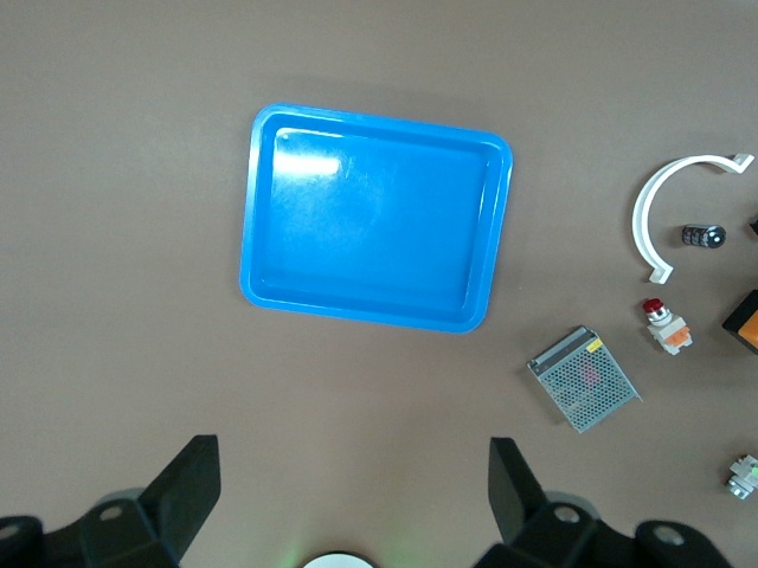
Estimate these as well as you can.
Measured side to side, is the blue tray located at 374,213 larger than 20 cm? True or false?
True.

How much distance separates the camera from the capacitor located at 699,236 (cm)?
About 60 cm.

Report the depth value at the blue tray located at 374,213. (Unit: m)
It's 0.62 m away.

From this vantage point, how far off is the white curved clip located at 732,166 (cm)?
59 cm.

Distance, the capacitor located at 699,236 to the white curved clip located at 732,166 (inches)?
It comes to 4 in.

